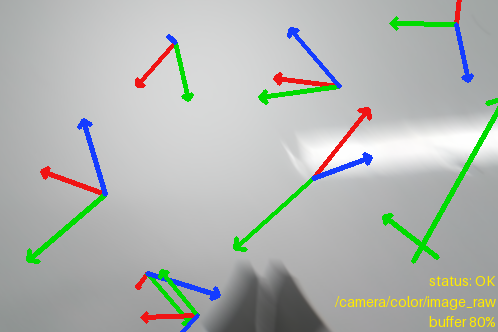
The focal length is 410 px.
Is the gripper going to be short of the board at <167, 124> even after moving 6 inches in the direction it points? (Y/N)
N
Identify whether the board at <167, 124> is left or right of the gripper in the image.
Left
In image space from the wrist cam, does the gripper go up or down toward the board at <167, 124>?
Up
